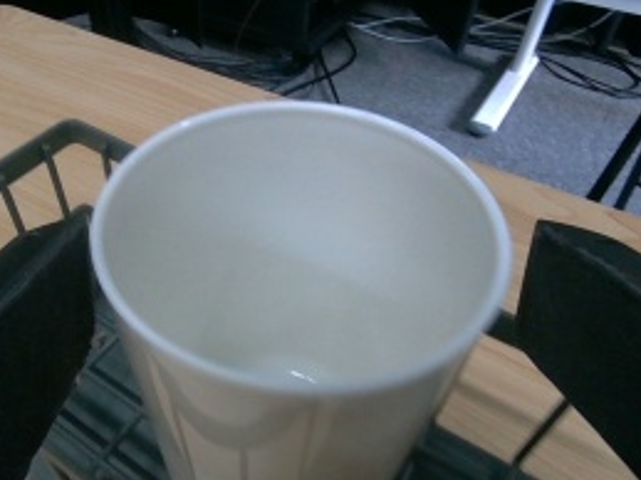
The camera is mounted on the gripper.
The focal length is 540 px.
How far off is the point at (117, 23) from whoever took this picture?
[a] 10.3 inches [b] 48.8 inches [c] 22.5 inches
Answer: b
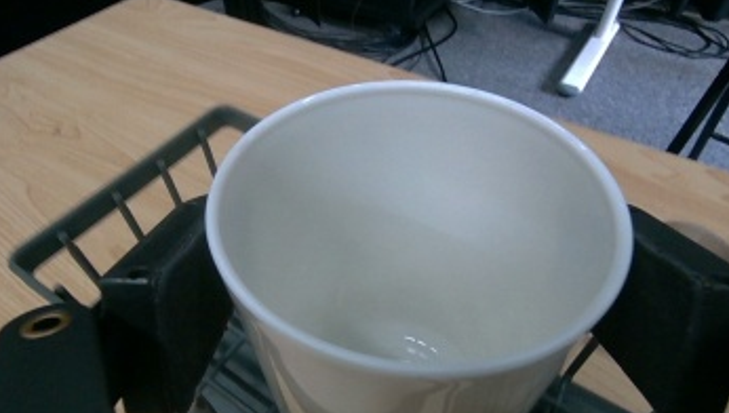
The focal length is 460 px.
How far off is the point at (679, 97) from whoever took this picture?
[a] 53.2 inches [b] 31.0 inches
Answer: a
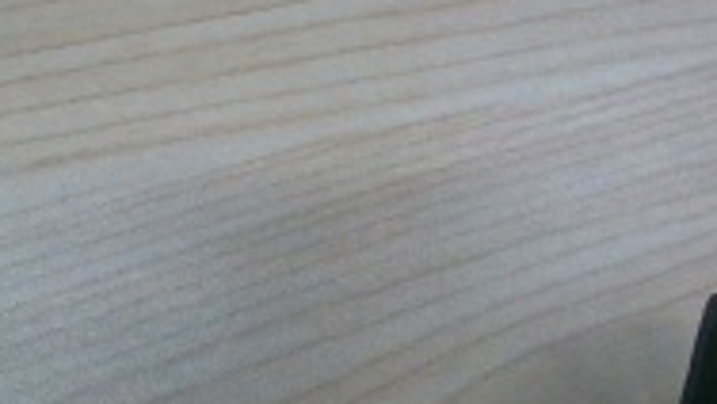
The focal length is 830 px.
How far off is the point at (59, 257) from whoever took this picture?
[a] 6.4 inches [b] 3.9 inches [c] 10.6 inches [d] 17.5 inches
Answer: b
